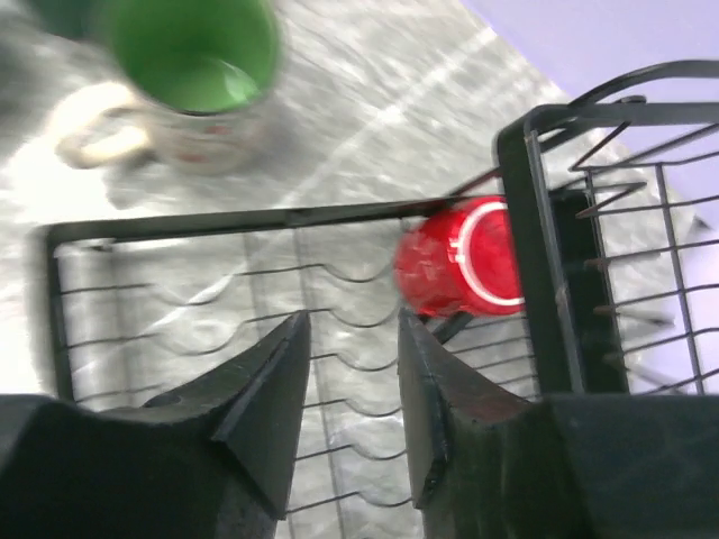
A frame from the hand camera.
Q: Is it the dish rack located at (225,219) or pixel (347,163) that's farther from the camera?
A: Pixel (347,163) is further away.
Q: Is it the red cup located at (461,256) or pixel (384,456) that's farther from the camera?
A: Pixel (384,456) is further away.
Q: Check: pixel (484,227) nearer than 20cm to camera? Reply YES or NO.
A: NO
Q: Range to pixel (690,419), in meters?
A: 0.032m or so.
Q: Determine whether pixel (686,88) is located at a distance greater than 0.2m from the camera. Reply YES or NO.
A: YES
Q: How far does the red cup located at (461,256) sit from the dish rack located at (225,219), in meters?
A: approx 0.155m
